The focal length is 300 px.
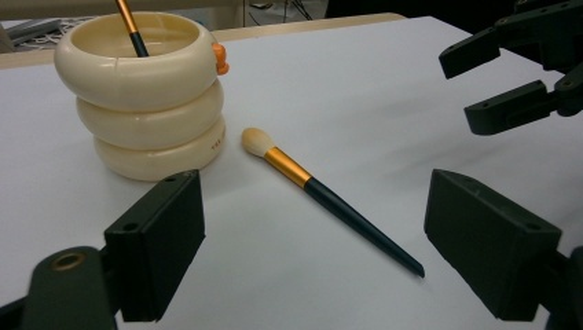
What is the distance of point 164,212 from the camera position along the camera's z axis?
0.241ft

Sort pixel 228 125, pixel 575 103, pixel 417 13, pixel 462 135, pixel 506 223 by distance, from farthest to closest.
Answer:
pixel 417 13 > pixel 462 135 > pixel 228 125 > pixel 575 103 > pixel 506 223

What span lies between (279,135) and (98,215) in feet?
0.54

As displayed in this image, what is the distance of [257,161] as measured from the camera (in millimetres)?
265

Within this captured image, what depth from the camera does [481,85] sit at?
0.41 m

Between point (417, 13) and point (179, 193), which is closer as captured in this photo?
point (179, 193)

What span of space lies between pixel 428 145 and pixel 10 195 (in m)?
0.36

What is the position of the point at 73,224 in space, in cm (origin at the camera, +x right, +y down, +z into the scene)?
(-14.8, 4.1, 20.1)

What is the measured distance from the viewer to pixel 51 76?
33.2 cm

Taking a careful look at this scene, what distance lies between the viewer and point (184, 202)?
0.278 ft

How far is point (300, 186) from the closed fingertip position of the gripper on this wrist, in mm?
130

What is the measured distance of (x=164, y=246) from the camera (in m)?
0.07

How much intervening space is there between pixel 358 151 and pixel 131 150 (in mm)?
194

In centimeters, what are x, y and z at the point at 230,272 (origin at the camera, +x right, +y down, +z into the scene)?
(-3.9, 6.8, 18.9)

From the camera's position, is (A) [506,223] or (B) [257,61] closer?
(A) [506,223]

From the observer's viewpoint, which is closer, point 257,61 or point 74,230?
point 74,230

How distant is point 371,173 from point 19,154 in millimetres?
297

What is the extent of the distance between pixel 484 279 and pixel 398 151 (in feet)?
0.75

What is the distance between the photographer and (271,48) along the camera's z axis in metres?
0.44

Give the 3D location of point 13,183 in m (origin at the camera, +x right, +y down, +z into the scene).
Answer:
(-0.208, 0.014, 0.221)

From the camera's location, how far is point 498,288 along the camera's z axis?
7.1 centimetres

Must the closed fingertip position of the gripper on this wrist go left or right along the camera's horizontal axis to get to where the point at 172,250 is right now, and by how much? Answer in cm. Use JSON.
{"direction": "left", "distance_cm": 4.0}

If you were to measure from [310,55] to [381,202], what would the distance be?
0.27 metres

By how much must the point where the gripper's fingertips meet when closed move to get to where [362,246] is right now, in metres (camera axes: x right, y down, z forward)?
(0.041, 0.051, 0.099)

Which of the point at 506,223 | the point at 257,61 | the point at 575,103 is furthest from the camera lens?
the point at 257,61

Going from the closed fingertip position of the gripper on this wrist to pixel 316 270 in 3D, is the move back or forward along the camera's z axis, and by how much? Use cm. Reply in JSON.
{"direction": "forward", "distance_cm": 8.3}

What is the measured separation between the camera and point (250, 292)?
18.1cm
